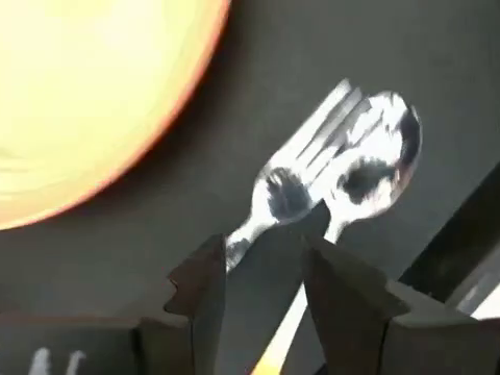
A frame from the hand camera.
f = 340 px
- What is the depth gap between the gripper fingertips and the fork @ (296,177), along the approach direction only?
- Approximately 5.4 centimetres.
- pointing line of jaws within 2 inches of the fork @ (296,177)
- Yes
